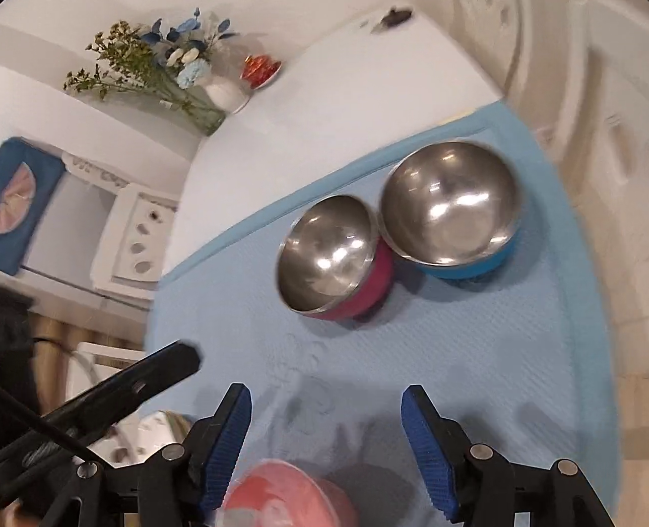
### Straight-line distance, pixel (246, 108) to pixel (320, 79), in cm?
About 27.5 cm.

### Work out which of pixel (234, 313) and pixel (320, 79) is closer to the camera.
Pixel (234, 313).

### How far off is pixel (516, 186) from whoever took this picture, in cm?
About 18.1 cm.

